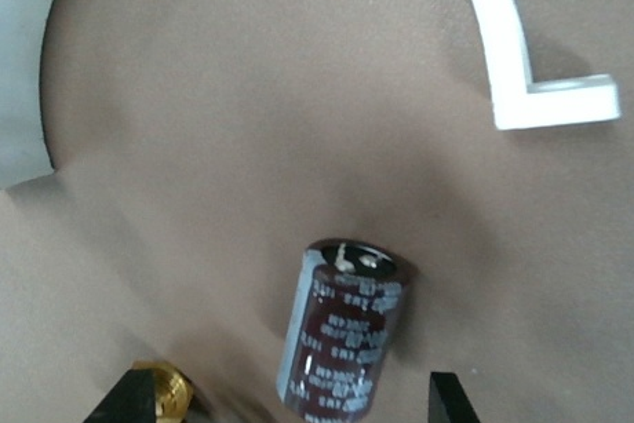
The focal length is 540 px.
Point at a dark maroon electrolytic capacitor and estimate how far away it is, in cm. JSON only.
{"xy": [341, 335], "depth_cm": 14.2}
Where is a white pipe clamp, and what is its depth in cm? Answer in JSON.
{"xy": [17, 33], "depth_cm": 16.1}
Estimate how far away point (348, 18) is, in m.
0.147
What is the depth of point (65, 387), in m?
0.214
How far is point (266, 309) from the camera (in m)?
0.179
